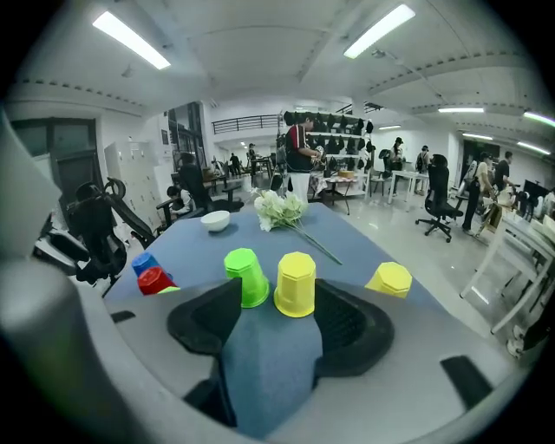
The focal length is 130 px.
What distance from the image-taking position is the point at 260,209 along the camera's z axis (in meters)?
0.411

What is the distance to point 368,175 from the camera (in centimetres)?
263.7

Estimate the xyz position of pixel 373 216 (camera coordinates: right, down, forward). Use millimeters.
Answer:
(1709, -18, 2023)

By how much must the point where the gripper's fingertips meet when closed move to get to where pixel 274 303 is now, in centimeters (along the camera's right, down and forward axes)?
(0.2, 8.9, 8.4)

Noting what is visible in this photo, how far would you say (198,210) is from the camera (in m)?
0.894

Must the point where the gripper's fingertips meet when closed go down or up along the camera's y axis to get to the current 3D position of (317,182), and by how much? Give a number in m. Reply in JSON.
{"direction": "up", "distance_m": 0.587}

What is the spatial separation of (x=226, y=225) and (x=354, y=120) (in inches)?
127.54

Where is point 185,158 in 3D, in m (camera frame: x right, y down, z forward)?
(-0.931, -0.598, 1.094)

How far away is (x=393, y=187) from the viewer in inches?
91.25

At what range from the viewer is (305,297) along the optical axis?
16.2 cm

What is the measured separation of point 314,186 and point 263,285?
205.5cm

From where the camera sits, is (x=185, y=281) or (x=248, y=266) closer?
(x=248, y=266)

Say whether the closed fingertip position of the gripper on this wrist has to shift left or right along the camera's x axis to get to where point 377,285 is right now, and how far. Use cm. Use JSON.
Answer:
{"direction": "right", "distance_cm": 13.3}

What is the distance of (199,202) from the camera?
1326mm

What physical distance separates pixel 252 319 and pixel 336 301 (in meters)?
0.165

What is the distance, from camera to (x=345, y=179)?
1.819 metres

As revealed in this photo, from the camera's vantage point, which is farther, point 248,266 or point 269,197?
point 269,197

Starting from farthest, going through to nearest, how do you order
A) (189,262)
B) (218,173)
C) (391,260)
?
(218,173)
(189,262)
(391,260)

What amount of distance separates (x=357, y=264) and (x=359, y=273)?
25 mm

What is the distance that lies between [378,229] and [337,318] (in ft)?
7.072

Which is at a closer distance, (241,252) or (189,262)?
(241,252)

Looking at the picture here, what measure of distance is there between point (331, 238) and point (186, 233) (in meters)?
0.498

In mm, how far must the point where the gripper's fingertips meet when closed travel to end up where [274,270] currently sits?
165

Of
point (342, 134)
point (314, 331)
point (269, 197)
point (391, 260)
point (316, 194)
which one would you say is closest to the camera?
point (314, 331)

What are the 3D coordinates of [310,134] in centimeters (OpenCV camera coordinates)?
(63.5, -156.5, 219.8)

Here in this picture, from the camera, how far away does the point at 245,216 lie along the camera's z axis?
526 millimetres

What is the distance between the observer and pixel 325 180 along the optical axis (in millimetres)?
1830
